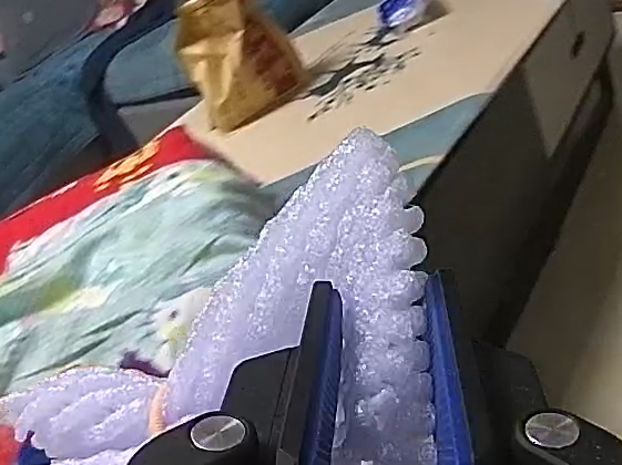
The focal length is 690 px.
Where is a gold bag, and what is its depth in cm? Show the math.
Location: (234, 49)
Edges: (187, 73), (278, 26)
Apparent span = sqrt((278 - 187)^2 + (73 - 26)^2) = 102 px
True span: about 18.1 cm
Distance from the camera = focal length * true span / apparent span = 690 * 18.1 / 102 = 122.4 cm
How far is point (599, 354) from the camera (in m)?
0.984
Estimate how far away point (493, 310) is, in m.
1.029
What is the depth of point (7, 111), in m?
2.156
